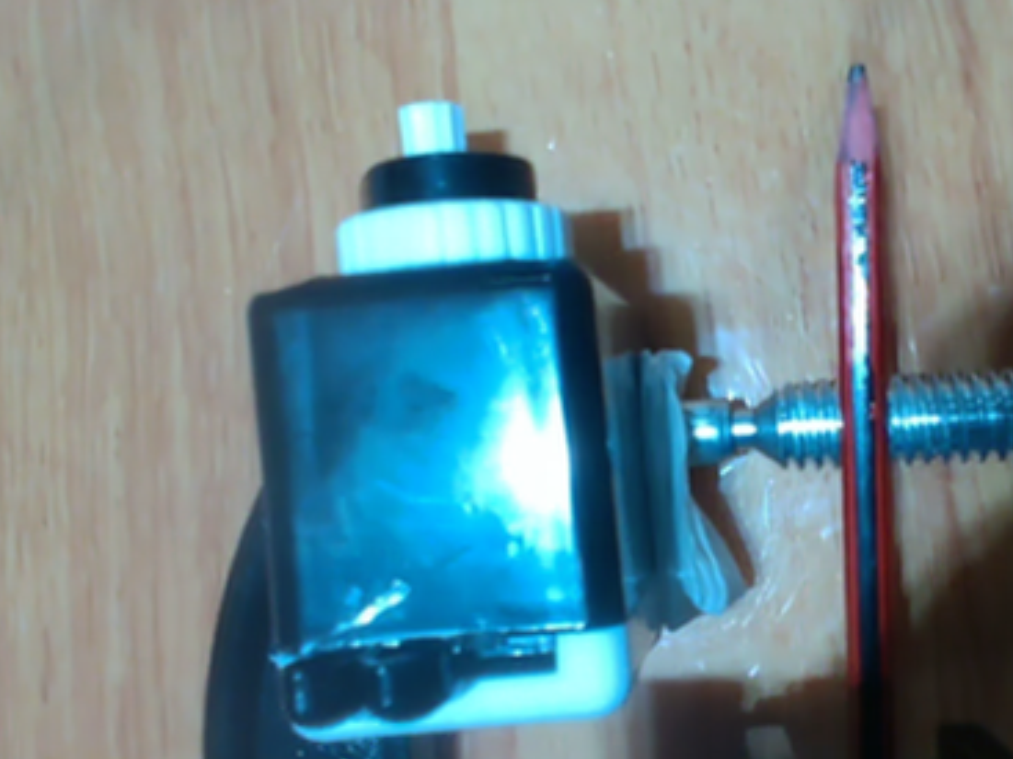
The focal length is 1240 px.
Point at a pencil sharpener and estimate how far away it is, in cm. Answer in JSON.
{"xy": [454, 556], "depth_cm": 15.1}
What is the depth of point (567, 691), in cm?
15.2
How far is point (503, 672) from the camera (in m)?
0.15
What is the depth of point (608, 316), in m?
0.17
